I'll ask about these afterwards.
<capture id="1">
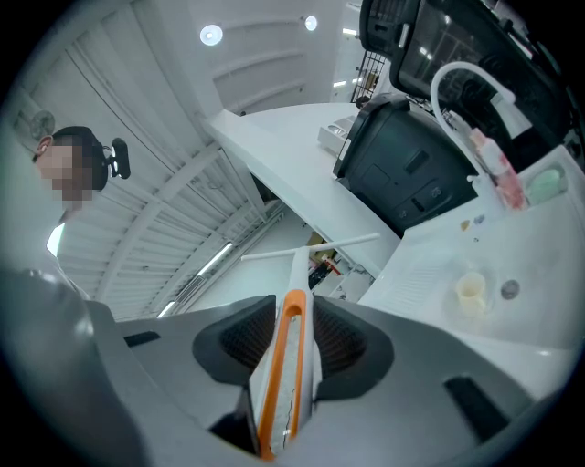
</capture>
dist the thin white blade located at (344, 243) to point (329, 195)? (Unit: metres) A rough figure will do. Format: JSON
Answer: {"answer_m": 0.6}
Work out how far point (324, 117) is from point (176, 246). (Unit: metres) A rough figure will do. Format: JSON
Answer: {"answer_m": 3.8}
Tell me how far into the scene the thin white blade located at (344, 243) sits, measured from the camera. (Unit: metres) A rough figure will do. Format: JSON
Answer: {"answer_m": 0.2}
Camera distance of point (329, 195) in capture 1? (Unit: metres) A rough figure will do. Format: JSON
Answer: {"answer_m": 0.7}
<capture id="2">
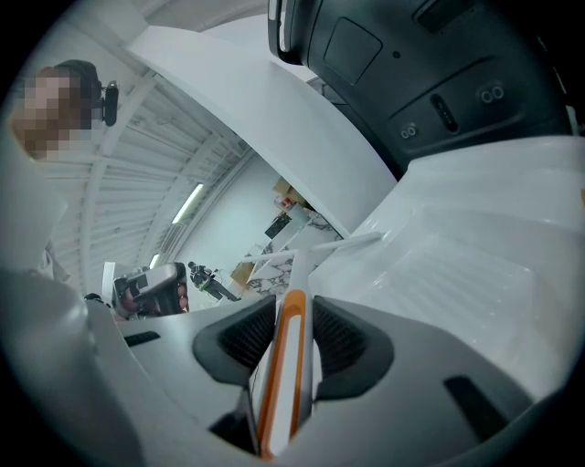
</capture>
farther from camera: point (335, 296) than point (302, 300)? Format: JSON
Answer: {"answer": true}
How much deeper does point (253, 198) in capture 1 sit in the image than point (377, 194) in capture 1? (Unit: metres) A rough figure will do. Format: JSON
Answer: {"answer_m": 2.0}
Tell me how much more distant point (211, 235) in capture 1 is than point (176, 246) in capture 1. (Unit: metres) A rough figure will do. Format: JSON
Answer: {"answer_m": 0.7}
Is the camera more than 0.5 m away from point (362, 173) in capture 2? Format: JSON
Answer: {"answer": false}
